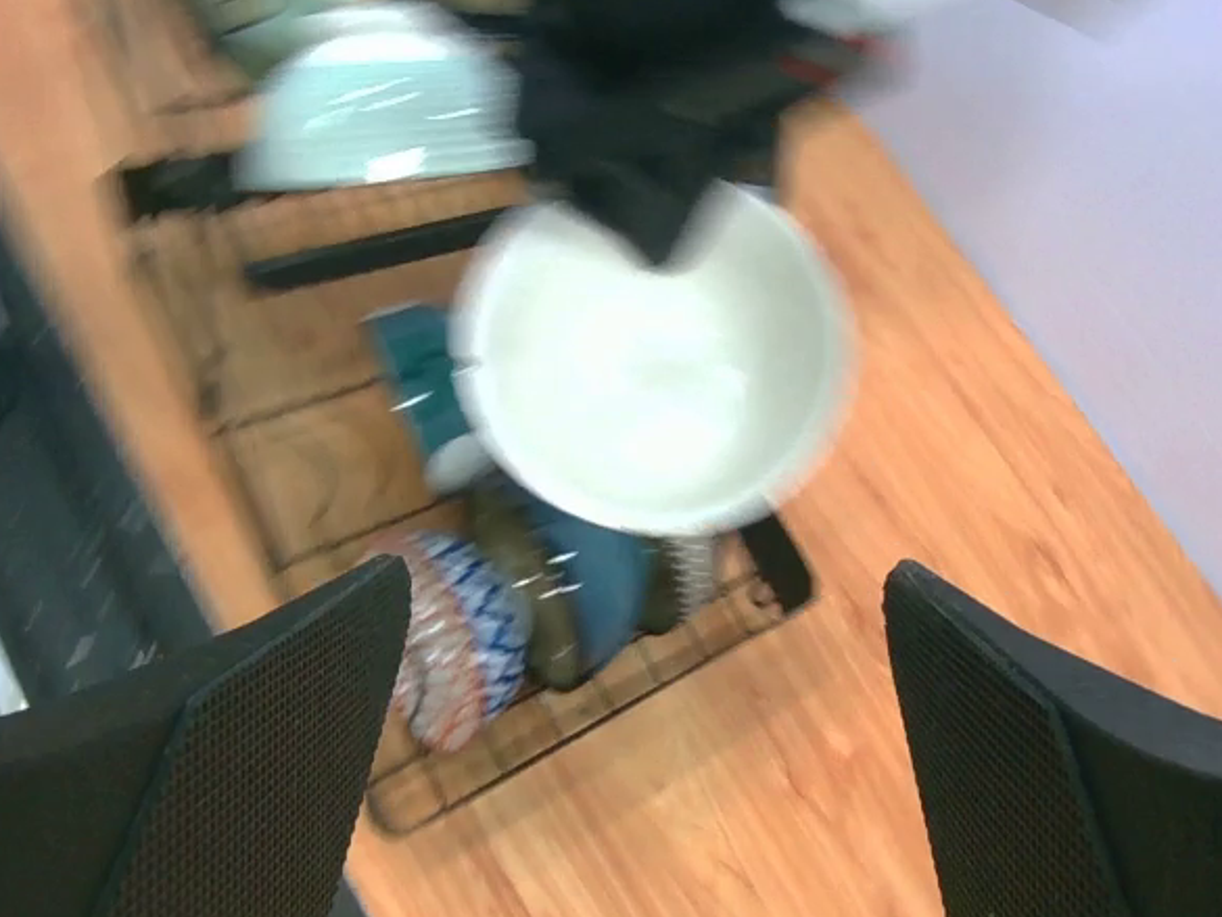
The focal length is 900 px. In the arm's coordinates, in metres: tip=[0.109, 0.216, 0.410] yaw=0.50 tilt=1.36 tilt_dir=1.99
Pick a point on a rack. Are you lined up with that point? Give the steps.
Rack: pixel (260, 264)
Where the gripper would land if lowered straight down: (399, 813)
Error right in the picture ≈ -0.094 m
Error up in the picture ≈ 0.155 m
Picture right, in the arm's axes = (cos(yaw), sin(yaw)) = (cos(0.50), sin(0.50)) = (0.878, 0.479)
Picture up, in the arm's axes = (-sin(yaw), cos(yaw)) = (-0.479, 0.878)
Move = error right × picture right + error up × picture up = -0.094 × (0.878, 0.479) + 0.155 × (-0.479, 0.878) = (-0.157, 0.091) m
Target = tip + move = (0.109, 0.216) + (-0.157, 0.091) = (-0.048, 0.307) m
Length of the move = √((-0.157)² + 0.091²) = 0.181 m
Lined up (within 0.02 m)? 0.181 ≥ 0.02, so no
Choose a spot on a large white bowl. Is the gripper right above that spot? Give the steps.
Large white bowl: pixel (652, 379)
Where the gripper would land if lowered straight down: (399, 813)
Error right in the picture ≈ 0.044 m
Error up in the picture ≈ 0.122 m
Picture right, in the arm's axes = (cos(yaw), sin(yaw)) = (cos(0.50), sin(0.50)) = (0.878, 0.479)
Picture up, in the arm's axes = (-sin(yaw), cos(yaw)) = (-0.479, 0.878)
Move = error right × picture right + error up × picture up = 0.044 × (0.878, 0.479) + 0.122 × (-0.479, 0.878) = (-0.020, 0.128) m
Target = tip + move = (0.109, 0.216) + (-0.020, 0.128) = (0.089, 0.344) m
Length of the move = √((-0.020)² + 0.128²) = 0.130 m
Lined up (within 0.02 m)? 0.130 ≥ 0.02, so no
